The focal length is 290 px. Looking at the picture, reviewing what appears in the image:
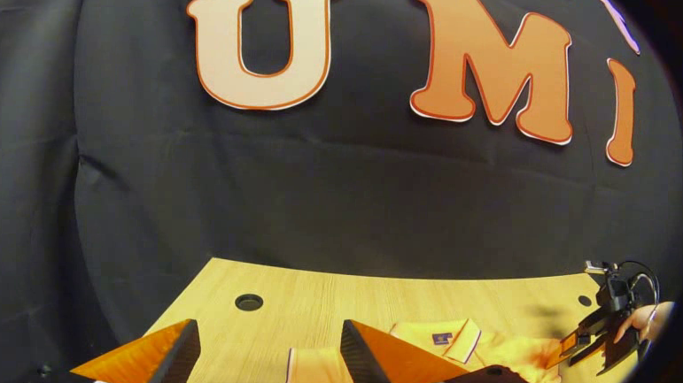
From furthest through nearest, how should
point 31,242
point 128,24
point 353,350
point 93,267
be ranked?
point 93,267 → point 128,24 → point 31,242 → point 353,350

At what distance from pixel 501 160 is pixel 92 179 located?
2.817ft

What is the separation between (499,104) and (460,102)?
7.9 centimetres

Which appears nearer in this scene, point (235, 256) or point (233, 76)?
point (233, 76)

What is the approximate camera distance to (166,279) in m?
0.596

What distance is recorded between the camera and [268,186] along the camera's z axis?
571 millimetres

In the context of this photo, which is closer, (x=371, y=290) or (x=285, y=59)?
(x=285, y=59)

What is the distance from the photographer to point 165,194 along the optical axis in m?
0.549

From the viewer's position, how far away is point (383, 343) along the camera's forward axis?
0.395ft

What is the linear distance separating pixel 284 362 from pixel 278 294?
0.645 ft

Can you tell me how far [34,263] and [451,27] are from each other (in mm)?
971

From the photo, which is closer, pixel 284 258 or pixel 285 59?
pixel 285 59

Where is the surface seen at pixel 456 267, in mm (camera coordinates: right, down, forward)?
(268, 185, 583)

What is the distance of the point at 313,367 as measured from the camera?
1.161ft

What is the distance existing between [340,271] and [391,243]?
14.4cm

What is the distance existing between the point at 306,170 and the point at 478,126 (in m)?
0.347

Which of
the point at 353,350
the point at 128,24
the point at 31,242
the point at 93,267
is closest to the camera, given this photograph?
the point at 353,350

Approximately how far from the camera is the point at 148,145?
50.5cm

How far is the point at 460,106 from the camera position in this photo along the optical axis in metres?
0.460

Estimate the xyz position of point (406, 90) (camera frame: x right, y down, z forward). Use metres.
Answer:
(0.123, -0.201, 0.470)

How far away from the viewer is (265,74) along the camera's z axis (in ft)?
1.597

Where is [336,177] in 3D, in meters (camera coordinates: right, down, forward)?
(-0.010, -0.031, 0.552)

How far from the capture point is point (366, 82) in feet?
1.554
